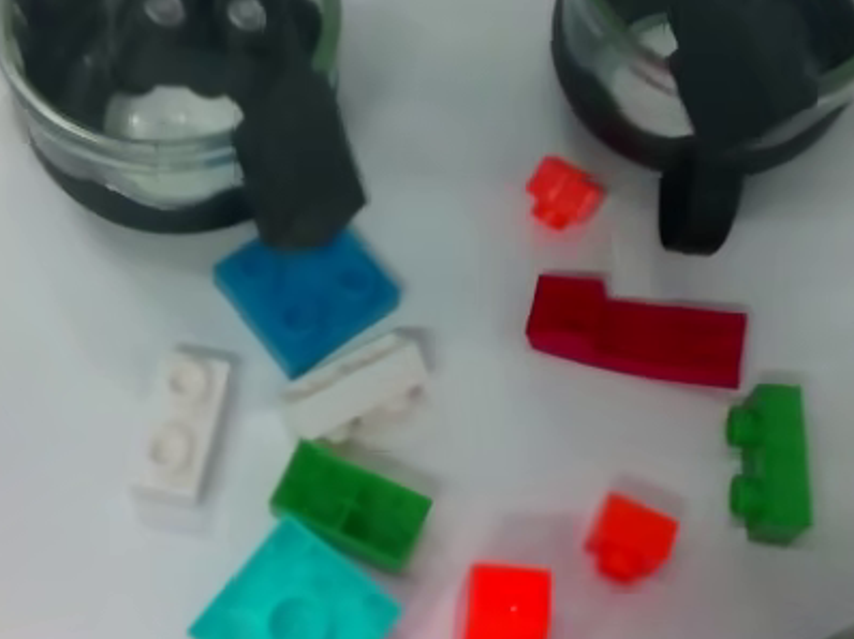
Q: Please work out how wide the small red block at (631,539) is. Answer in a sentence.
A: The small red block at (631,539) has a width of 1.6 cm.
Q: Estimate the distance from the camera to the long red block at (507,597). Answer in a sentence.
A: Relative to the camera, the long red block at (507,597) sits at a depth of 25.1 cm.
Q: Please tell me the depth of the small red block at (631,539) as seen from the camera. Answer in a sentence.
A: The depth of the small red block at (631,539) is 27.3 cm.
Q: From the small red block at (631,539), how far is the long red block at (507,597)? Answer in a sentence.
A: The direct distance between the small red block at (631,539) and the long red block at (507,597) works out to 3.6 cm.
